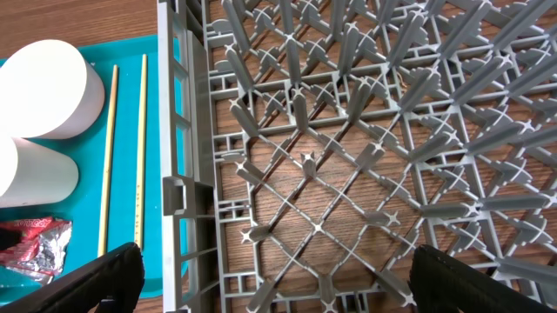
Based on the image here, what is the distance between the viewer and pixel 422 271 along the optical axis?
0.290 feet

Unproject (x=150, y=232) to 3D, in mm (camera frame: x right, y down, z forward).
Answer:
(-138, 85, 310)

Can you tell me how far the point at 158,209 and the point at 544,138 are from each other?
37.9 cm

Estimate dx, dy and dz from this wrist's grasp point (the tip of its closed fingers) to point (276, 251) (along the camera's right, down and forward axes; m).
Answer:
(0.001, 0.063, 0.192)

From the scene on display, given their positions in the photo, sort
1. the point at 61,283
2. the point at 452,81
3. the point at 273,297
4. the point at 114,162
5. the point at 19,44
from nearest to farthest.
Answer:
the point at 61,283 < the point at 273,297 < the point at 452,81 < the point at 114,162 < the point at 19,44

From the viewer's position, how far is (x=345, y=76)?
0.997 ft

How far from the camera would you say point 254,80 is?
12.68 inches

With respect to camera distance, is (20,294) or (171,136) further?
(20,294)

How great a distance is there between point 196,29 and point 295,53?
5.44 inches

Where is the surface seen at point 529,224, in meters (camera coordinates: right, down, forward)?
(0.215, 0.059, 0.237)

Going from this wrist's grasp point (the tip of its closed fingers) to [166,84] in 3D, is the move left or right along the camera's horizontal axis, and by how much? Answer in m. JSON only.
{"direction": "left", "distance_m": 0.090}

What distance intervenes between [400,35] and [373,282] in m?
0.231

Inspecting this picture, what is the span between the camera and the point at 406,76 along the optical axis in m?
0.298

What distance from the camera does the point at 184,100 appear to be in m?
0.272

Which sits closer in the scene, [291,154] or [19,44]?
[291,154]

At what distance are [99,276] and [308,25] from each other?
1.108ft

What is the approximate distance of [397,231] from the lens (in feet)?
0.898

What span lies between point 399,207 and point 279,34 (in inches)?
9.13

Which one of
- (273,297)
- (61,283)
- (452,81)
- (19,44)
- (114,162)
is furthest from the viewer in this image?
(19,44)

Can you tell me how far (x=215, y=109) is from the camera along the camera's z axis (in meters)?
0.332

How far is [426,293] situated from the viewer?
0.086 m

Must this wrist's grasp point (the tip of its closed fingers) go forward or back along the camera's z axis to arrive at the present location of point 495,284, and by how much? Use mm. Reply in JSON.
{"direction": "back", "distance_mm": 29}

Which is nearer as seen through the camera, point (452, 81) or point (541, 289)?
point (541, 289)

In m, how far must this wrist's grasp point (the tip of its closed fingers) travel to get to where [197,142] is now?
0.195

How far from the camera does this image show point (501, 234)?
0.848 ft

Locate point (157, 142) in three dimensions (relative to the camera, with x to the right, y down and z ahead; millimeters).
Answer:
(-140, -16, 333)

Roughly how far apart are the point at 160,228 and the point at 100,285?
10.02 inches
